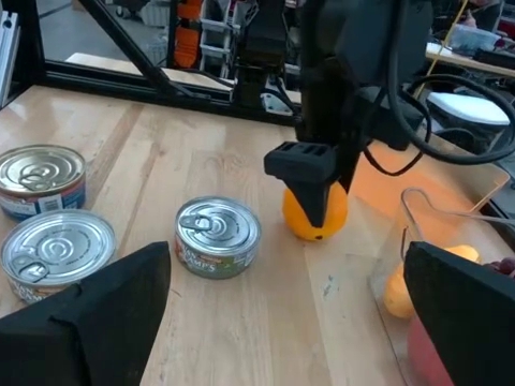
Along the direction of approach, how far does the orange at (336, 214) lie ahead of the tips? Roughly is fine. Answer: 10 inches
gripper has to go right for the orange at (336, 214)? (yes/no) Answer: yes
